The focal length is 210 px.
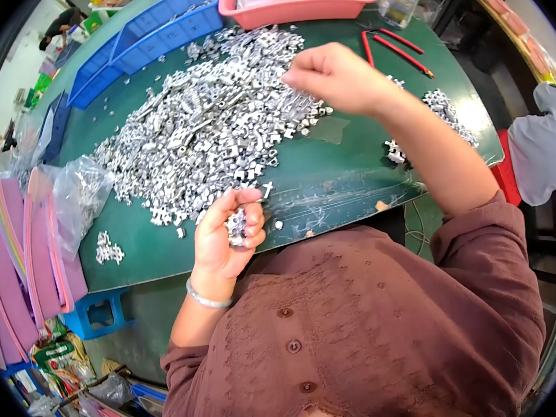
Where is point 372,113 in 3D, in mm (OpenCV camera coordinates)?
(89, -89, 173)

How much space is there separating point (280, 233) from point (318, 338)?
0.165 meters

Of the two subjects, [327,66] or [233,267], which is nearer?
[327,66]

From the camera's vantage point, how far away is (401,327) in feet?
0.431

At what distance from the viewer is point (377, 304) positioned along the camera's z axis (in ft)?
0.522

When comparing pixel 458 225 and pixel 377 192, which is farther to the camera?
pixel 377 192

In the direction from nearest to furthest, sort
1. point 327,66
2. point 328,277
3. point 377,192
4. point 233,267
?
point 327,66 → point 328,277 → point 233,267 → point 377,192

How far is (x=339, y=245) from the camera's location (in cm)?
25.1

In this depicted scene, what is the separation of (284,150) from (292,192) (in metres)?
0.062

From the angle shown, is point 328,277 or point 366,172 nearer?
point 328,277

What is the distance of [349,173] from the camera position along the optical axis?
29.0cm

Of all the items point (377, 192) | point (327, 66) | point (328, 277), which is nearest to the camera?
point (327, 66)

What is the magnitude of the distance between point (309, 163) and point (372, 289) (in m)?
0.191

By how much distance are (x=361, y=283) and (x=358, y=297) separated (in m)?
0.016

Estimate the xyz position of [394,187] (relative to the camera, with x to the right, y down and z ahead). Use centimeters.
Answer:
(17.2, -3.1, 27.9)

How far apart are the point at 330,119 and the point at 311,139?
4.5cm

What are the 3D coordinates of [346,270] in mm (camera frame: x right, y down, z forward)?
(70, 63, 203)

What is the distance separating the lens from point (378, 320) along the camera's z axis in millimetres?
148

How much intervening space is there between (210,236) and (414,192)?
289 mm

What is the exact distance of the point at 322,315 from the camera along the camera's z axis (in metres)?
0.176

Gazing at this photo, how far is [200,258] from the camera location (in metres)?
0.224

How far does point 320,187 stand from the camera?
0.965 feet

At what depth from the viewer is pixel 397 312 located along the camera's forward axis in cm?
14.3
